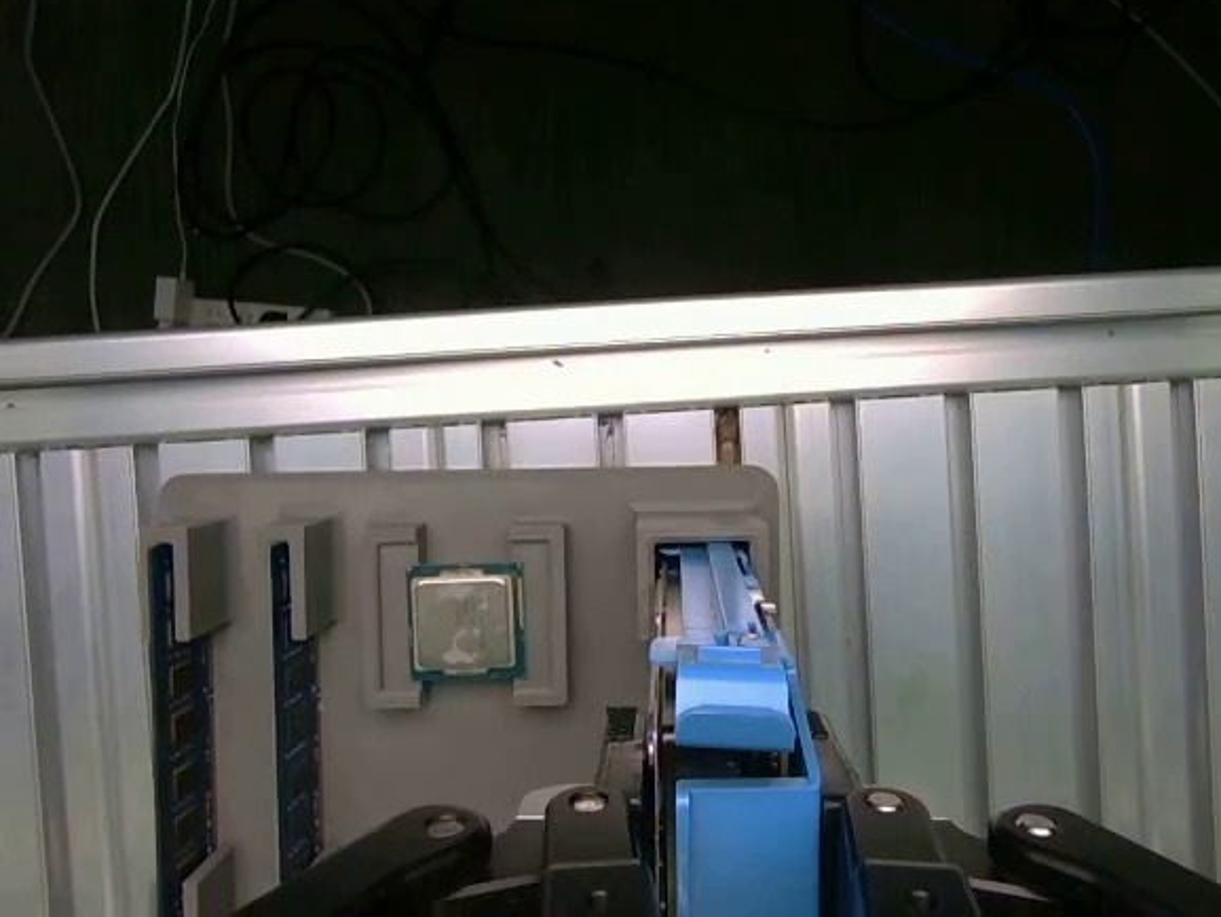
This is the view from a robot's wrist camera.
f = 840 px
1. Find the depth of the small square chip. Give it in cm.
about 26.7 cm
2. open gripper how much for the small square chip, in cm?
about 3.5 cm
